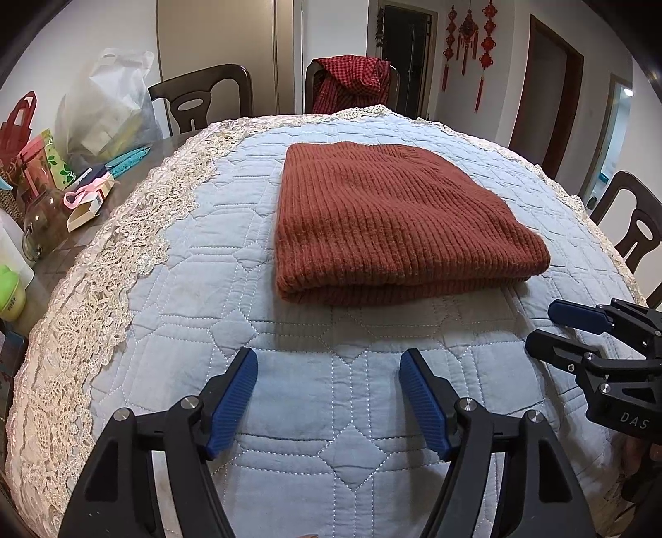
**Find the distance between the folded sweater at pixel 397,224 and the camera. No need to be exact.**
13 cm

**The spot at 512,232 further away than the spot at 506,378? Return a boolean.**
true

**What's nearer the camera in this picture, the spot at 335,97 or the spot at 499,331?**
the spot at 499,331

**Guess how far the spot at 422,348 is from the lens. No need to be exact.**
13 cm

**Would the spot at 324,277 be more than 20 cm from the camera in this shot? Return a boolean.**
false

